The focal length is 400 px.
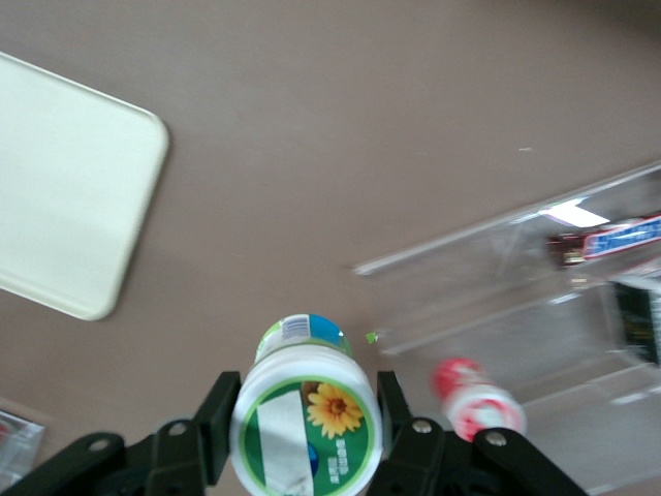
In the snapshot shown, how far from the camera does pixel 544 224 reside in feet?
1.547

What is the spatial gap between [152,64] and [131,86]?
0.036 meters

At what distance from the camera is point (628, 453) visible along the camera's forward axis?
0.495m

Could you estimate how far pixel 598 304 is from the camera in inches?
18.62

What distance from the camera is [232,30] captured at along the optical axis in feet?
1.509

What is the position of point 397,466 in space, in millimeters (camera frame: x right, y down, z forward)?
(13, 47, 85)

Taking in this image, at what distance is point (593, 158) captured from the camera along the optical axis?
1.524 ft

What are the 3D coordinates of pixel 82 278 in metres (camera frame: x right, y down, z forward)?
(-0.313, 0.037, 0.487)

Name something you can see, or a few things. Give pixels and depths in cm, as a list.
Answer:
- green flower label (306, 422): 13.5 cm

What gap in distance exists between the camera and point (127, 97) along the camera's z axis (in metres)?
0.469

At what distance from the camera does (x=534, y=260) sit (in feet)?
1.559

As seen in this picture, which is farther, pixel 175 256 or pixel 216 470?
pixel 175 256

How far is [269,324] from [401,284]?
169 millimetres

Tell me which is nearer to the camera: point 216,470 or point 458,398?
point 216,470

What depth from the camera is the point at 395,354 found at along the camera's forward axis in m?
0.490

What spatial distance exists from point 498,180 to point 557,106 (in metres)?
0.108

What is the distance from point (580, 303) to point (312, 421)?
1.489 ft

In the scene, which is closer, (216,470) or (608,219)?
(216,470)
